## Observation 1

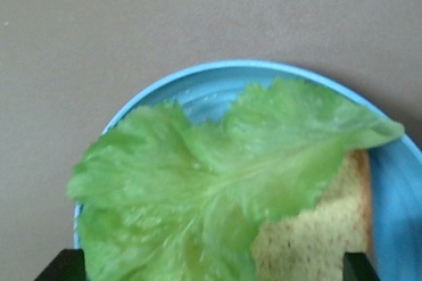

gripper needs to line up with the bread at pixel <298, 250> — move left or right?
Right
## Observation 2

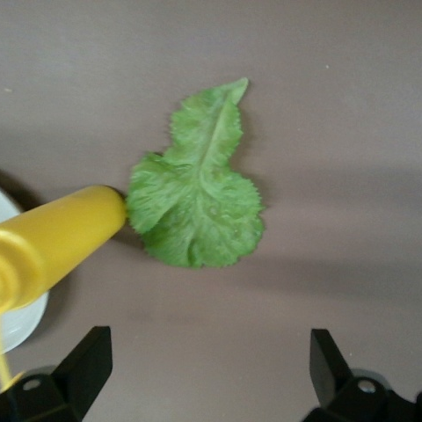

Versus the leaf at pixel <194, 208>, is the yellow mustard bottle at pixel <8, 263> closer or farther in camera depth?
Closer
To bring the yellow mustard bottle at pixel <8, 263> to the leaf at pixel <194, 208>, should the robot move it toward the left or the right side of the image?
Right
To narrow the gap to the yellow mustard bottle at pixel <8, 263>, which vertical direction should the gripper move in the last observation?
Up
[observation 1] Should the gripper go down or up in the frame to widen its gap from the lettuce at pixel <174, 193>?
Down
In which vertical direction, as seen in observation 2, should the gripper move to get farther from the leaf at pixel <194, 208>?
Down
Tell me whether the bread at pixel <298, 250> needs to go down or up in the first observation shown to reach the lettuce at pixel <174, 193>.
Up
